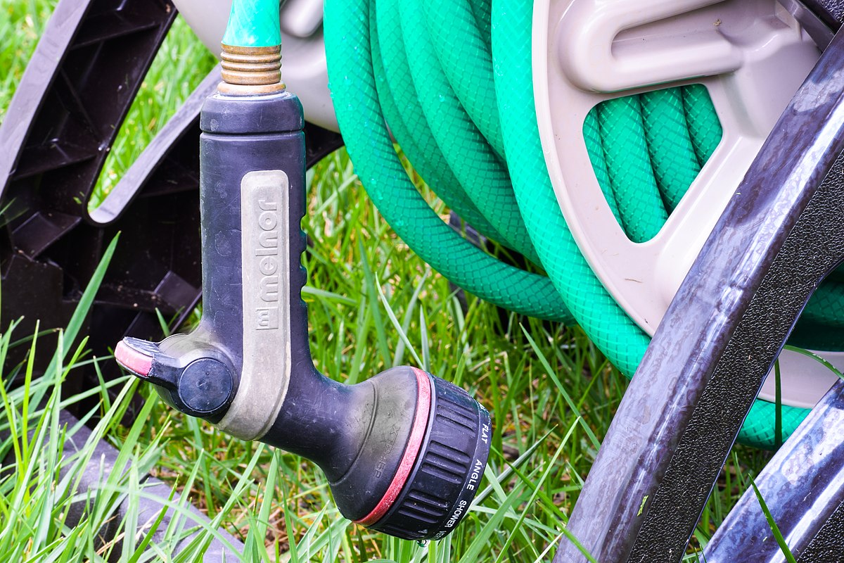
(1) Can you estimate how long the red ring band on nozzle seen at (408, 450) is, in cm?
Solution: 6.5 cm
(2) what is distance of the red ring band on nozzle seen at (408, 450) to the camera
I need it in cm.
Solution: 57.4 cm
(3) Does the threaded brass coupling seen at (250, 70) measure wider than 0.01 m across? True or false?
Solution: true
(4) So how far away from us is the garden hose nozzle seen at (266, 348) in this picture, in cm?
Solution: 56.4 cm
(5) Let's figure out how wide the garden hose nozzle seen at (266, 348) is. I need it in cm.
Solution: 6.1 cm
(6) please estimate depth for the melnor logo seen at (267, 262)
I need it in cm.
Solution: 55.3 cm
